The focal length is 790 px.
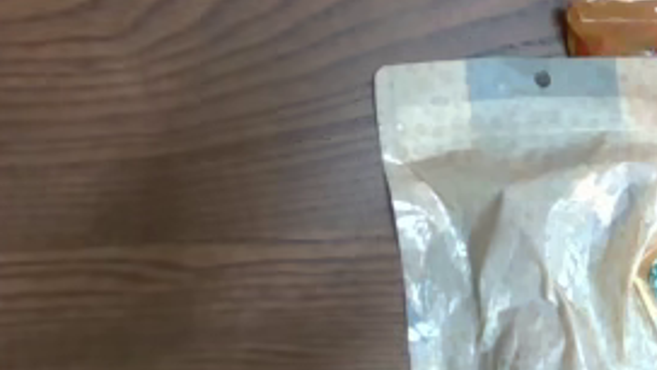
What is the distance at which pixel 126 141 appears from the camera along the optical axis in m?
0.384

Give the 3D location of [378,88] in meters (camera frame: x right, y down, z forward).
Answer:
(0.025, -0.046, 0.381)

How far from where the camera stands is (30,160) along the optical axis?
0.385 metres

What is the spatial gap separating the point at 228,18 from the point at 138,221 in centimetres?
10.5

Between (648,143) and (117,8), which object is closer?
(648,143)

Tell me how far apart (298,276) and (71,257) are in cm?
10.6

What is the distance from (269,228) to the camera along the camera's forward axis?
0.383 metres

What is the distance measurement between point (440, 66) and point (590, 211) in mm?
102

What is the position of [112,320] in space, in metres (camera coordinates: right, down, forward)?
(-0.100, 0.064, 0.385)

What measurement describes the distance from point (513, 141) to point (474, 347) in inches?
3.97

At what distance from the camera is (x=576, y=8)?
368 mm

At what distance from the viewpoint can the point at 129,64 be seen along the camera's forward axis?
0.384m

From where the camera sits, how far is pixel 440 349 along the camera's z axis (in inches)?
14.90

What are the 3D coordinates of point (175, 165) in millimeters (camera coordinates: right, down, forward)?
(-71, -9, 384)

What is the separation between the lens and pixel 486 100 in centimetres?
36.5

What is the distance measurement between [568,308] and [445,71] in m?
0.127

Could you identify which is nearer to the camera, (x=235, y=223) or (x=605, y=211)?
(x=605, y=211)

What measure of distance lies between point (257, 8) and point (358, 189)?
98 mm

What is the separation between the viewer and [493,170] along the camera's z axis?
36.2 cm

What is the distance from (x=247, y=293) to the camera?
384 millimetres

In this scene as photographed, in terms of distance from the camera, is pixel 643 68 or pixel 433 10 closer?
pixel 643 68
